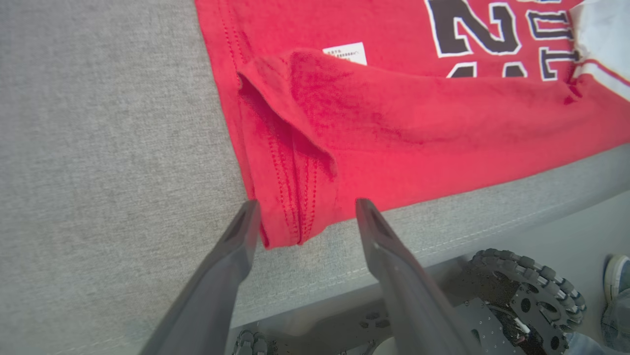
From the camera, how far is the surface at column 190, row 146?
The surface at column 190, row 146 sits about 12 cm away.
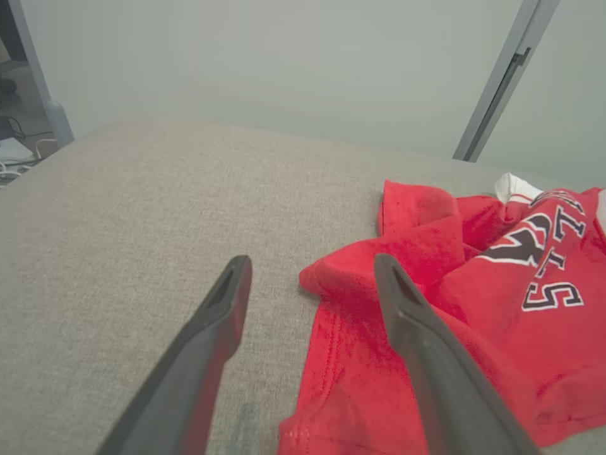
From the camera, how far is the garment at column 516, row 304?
The garment at column 516, row 304 sits about 17 cm away.
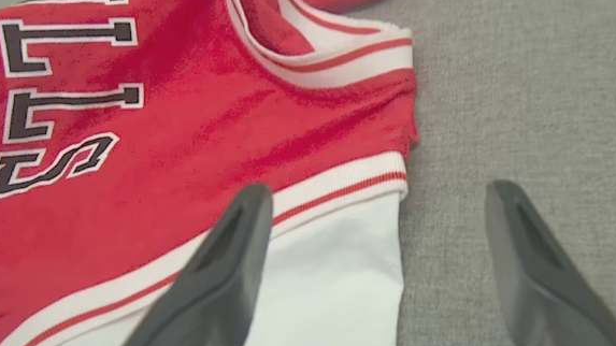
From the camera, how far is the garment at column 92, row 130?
The garment at column 92, row 130 sits about 27 cm away.
